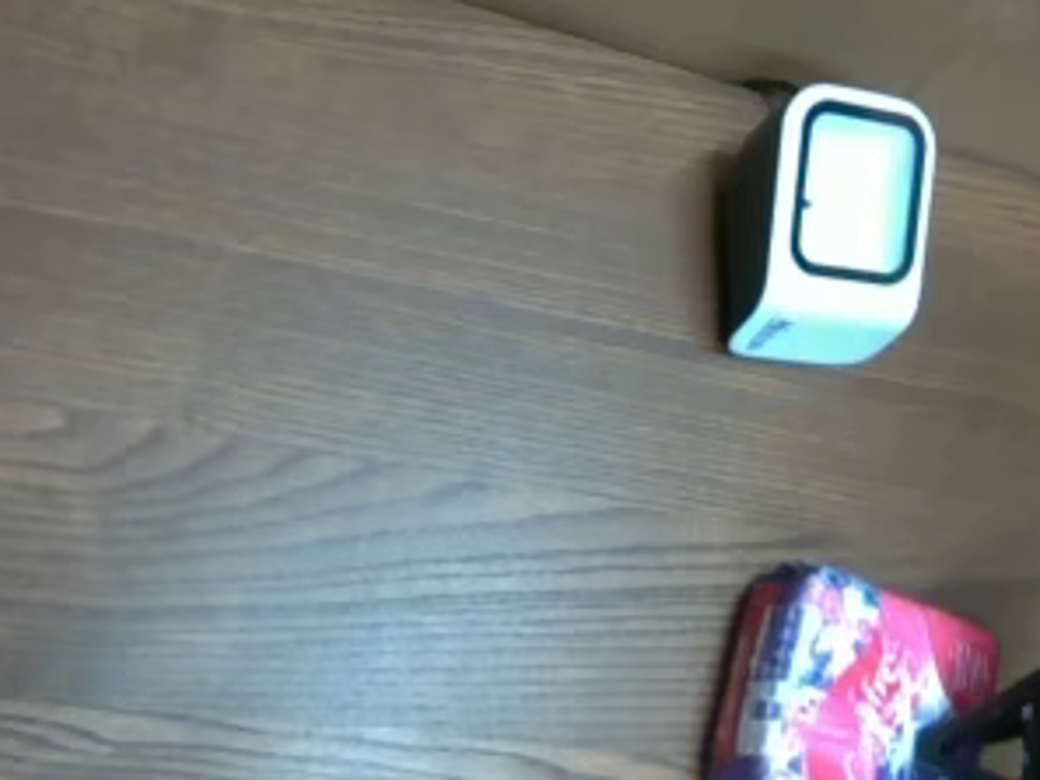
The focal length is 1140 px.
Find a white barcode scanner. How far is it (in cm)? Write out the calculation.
Position in the image: (828, 194)
Edges: (809, 360), (838, 86)
Span in the image = sqrt((838 - 809)**2 + (360 - 86)**2) = 276 px
True span ~ 13.6 cm
Depth = focal length * true span / span in the image = 1140 * 13.6 / 276 = 56.2 cm
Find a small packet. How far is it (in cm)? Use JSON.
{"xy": [859, 666], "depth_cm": 53.3}
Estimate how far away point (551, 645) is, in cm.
53.8
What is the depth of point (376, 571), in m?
0.51
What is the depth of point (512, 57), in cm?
59.5
